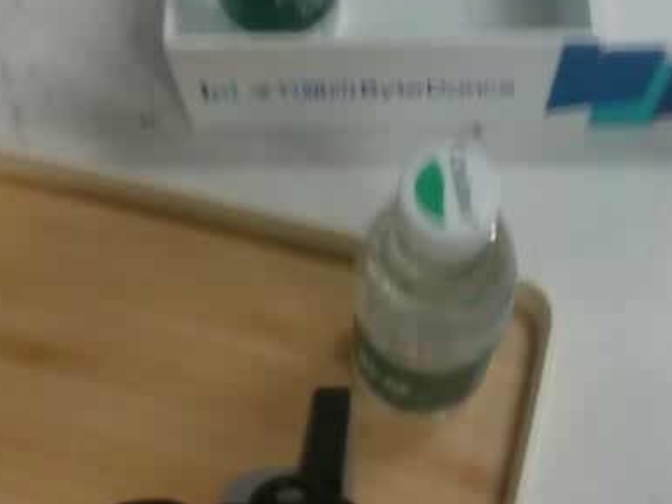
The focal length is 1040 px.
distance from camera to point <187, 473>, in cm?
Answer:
46.0 cm
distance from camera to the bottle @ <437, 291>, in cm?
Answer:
36.2 cm
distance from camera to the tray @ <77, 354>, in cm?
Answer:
48.1 cm
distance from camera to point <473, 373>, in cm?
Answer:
42.0 cm
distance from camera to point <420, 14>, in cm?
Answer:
53.1 cm
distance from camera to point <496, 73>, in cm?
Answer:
46.8 cm
